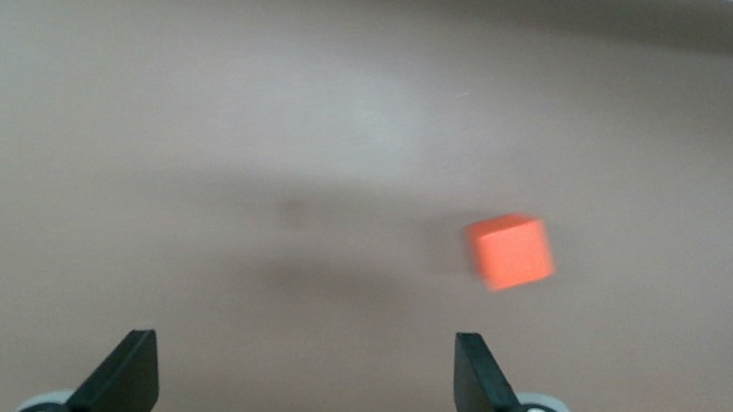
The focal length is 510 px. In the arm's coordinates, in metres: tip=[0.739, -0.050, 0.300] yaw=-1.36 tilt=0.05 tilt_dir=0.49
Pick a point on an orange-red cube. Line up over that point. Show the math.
Orange-red cube: at (510, 248)
Spot straight below the gripper: (333, 206)
Error right in the picture: about 0.151 m
Error up in the picture: about -0.032 m
Picture right, in the arm's axes = (cos(yaw), sin(yaw)) = (cos(-1.36), sin(-1.36)) = (0.209, -0.978)
Picture up, in the arm's axes = (-sin(yaw), cos(yaw)) = (0.978, 0.209)
Move = error right * picture right + error up * picture up = 0.151 * (0.209, -0.978) + (-0.032) * (0.978, 0.209) = (0.000, -0.154) m
Goal = tip + move = (0.739, -0.050) + (0.000, -0.154) = (0.739, -0.204) m
Distance to move = sqrt(0.000^2 + (-0.154)^2) = 0.154 m
Lined up before moving (within 0.02 m)? 0.154 >= 0.02, so no
